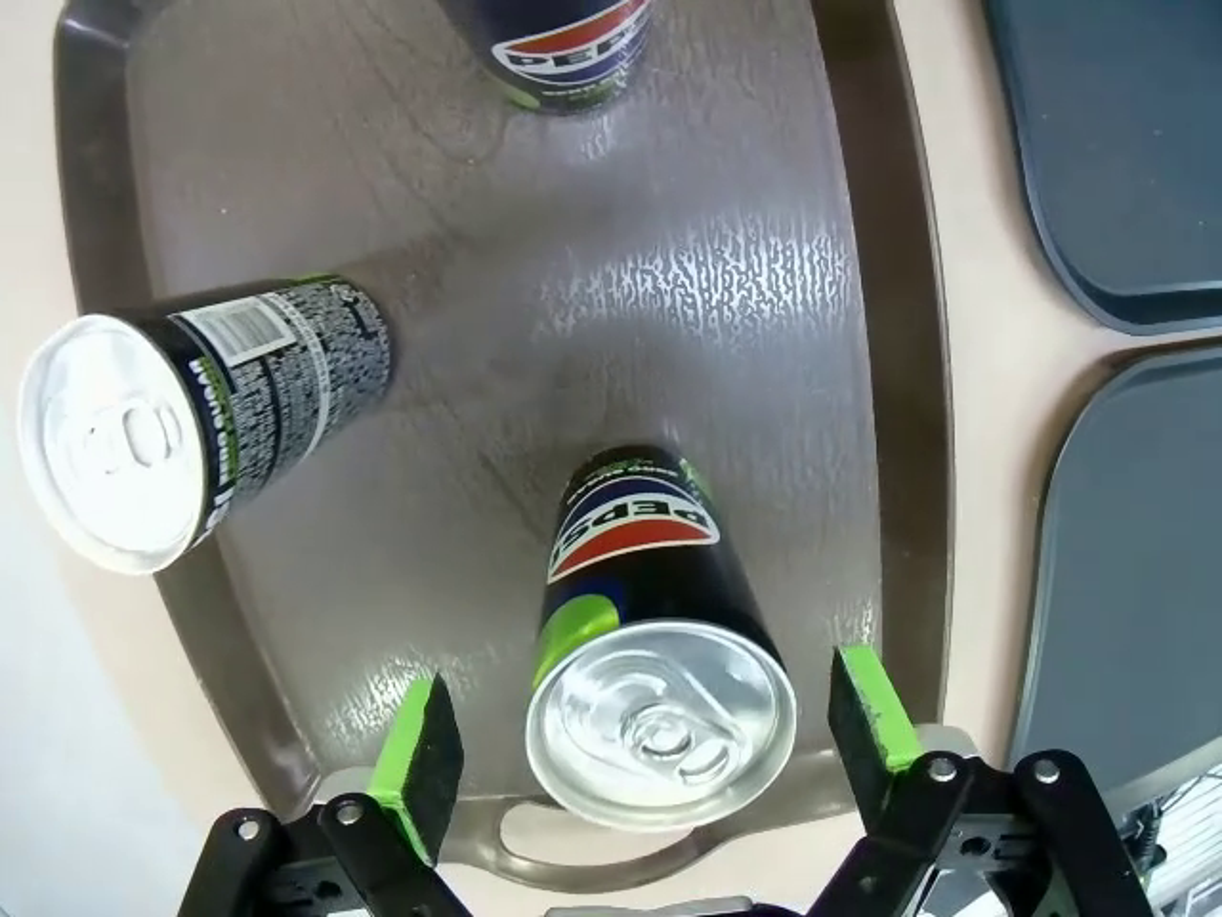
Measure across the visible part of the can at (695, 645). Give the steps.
Actual size ≈ 4.6 cm
Edge pixels: (543, 624), (780, 657)
Apparent size = √((780 − 543)² + (657 − 624)²) = 239 px
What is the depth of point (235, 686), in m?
0.246
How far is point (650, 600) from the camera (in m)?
0.126
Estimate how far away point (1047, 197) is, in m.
0.199
